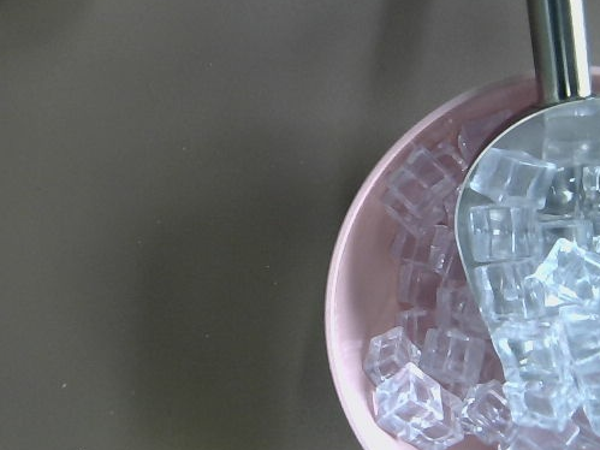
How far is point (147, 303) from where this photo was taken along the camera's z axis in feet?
1.08

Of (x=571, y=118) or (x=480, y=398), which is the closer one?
(x=571, y=118)

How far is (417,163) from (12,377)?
0.26 metres

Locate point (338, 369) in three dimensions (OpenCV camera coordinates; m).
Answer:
(0.016, 0.059, 0.228)

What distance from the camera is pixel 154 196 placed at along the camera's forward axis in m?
0.33

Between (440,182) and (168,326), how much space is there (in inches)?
6.99

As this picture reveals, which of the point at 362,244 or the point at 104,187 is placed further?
the point at 104,187

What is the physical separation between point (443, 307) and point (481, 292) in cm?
4.8

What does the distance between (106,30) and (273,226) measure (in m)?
0.15

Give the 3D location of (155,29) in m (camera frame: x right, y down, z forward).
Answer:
(-0.084, -0.114, 0.323)

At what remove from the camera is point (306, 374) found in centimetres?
32.6

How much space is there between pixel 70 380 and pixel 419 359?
0.665 feet

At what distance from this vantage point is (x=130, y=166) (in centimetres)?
32.6

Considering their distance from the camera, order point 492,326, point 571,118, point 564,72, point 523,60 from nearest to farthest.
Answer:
1. point 564,72
2. point 571,118
3. point 492,326
4. point 523,60

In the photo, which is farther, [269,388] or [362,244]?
[269,388]

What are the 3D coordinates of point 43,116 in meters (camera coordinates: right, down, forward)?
(-0.150, -0.064, 0.327)

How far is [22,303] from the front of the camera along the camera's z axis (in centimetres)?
33.0

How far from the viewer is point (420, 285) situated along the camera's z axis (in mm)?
296

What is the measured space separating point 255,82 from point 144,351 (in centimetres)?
17.0

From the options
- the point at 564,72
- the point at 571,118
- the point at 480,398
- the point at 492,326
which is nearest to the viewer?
the point at 564,72

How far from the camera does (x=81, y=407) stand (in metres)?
0.33

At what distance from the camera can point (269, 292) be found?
325 mm

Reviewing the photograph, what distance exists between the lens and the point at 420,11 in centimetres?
31.7
